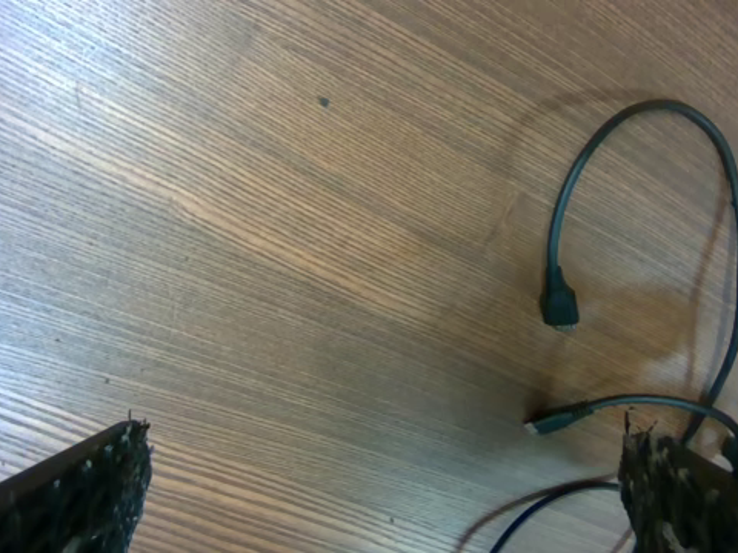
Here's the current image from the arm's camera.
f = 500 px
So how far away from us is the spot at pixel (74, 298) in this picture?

Its depth is about 25.6 cm.

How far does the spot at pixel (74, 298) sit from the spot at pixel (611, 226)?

About 30.4 cm apart.

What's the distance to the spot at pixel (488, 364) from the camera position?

About 31.1 cm from the camera.

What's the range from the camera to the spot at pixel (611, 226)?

Roughly 30.2 cm.

